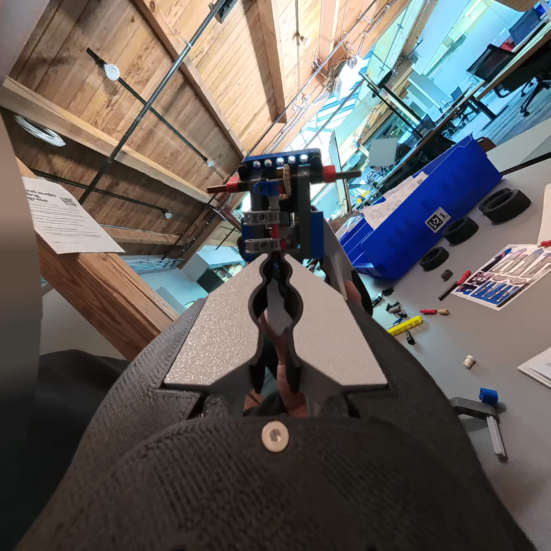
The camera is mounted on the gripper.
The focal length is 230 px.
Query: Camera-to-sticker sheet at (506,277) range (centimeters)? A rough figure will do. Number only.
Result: 24
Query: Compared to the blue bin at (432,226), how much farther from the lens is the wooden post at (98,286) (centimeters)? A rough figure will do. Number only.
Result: 38
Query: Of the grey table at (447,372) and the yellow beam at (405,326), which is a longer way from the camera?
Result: yellow beam
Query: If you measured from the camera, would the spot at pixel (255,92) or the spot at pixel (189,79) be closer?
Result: spot at pixel (189,79)
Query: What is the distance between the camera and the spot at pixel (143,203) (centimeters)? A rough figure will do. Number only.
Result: 388
